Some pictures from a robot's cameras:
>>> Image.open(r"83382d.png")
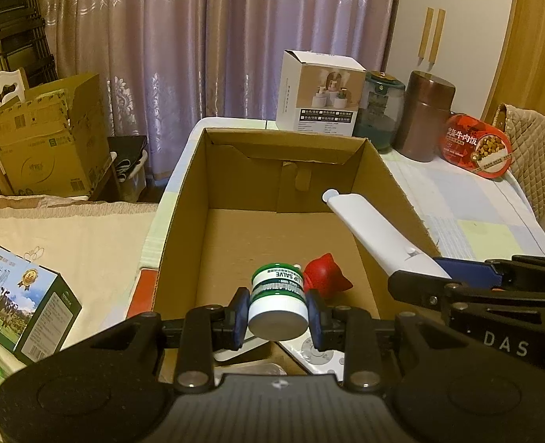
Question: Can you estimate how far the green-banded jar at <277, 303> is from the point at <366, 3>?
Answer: About 154.5 centimetres.

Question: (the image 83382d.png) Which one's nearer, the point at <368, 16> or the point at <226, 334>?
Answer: The point at <226, 334>.

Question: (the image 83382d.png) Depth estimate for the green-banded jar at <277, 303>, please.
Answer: About 13.0 centimetres.

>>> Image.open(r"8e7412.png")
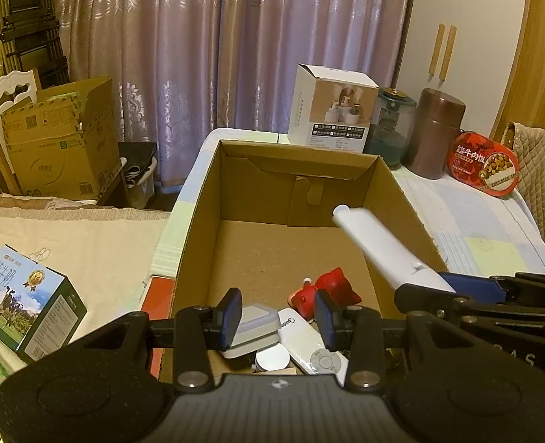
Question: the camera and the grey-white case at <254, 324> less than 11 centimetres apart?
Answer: No.

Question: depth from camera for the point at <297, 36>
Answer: About 120.5 centimetres.

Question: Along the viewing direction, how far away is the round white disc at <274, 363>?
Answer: About 24.3 centimetres.

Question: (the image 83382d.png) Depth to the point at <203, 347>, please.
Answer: About 7.6 centimetres.

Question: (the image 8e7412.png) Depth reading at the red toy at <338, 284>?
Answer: About 31.2 centimetres.

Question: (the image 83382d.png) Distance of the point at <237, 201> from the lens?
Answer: About 41.8 centimetres.

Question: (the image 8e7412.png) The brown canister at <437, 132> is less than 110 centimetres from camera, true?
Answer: Yes.

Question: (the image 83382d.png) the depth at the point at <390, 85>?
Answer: About 51.3 centimetres.

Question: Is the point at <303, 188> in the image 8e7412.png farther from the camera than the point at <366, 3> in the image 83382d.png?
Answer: No.

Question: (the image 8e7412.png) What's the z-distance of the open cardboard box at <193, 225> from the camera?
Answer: About 23.5 centimetres.

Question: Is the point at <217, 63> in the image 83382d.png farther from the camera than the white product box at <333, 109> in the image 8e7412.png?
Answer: Yes.

